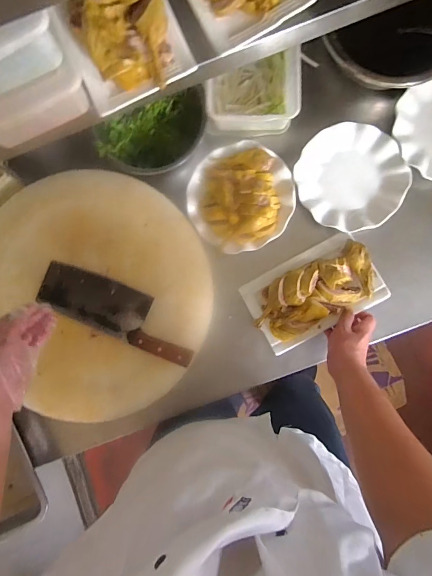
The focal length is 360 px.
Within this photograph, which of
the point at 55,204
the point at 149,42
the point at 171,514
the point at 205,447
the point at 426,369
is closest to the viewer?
the point at 171,514

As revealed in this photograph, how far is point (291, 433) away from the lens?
63.8cm

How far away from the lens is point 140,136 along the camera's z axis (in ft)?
2.359

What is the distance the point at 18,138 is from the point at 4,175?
0.726 feet

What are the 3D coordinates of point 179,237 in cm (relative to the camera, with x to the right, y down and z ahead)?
(-6.8, -9.3, 66.8)

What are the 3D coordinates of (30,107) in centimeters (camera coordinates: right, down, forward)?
(-23.8, -23.1, 46.2)

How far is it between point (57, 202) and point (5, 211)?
10.2cm

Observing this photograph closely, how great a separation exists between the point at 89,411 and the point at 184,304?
0.262 meters

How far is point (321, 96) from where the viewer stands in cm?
80.1

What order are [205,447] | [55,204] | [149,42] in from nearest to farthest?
[149,42], [205,447], [55,204]

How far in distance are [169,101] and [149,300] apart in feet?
1.297

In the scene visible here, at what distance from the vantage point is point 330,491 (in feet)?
1.655

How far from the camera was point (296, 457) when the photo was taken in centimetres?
55.6

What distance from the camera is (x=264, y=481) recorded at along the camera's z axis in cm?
39.3

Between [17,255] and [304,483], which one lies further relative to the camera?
[17,255]

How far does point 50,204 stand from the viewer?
0.680 meters

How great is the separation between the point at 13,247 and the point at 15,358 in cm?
26.7

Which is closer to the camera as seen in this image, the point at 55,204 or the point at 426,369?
the point at 55,204

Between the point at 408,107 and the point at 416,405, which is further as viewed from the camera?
the point at 416,405

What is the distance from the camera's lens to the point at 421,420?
159.4 cm

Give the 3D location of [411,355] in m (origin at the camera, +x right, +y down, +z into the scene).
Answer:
(0.832, 0.287, 1.531)

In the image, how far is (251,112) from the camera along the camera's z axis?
716 mm

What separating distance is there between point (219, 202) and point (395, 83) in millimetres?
386
